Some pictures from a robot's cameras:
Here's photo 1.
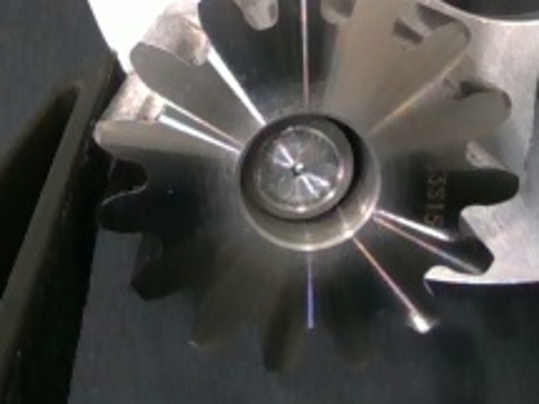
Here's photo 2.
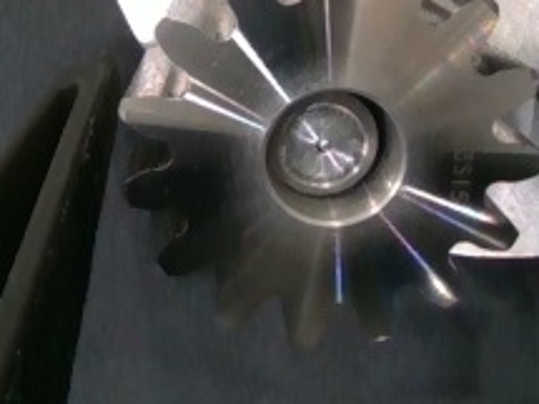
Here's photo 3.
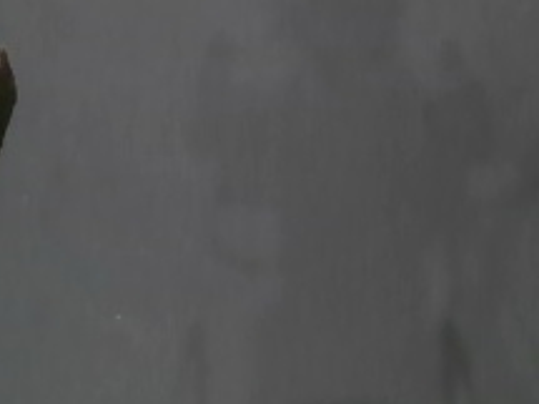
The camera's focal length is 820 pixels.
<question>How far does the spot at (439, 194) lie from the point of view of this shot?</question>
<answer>365 mm</answer>
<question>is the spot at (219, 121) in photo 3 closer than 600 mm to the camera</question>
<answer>yes</answer>
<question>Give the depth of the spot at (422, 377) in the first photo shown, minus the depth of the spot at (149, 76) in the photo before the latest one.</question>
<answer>43 mm</answer>
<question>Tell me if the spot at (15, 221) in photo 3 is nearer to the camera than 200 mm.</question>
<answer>no</answer>
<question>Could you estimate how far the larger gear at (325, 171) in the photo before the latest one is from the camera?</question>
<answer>105 mm</answer>
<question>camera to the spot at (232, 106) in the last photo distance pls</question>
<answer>382 mm</answer>
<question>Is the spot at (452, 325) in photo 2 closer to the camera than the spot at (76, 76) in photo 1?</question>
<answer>no</answer>
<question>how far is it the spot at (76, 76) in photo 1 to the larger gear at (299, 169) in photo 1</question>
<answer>37 mm</answer>
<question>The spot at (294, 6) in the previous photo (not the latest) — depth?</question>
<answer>99 mm</answer>
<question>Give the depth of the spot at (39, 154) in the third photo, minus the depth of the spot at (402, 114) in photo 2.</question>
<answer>284 mm</answer>
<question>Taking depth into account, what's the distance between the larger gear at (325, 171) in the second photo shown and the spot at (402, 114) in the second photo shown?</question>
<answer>12 mm</answer>
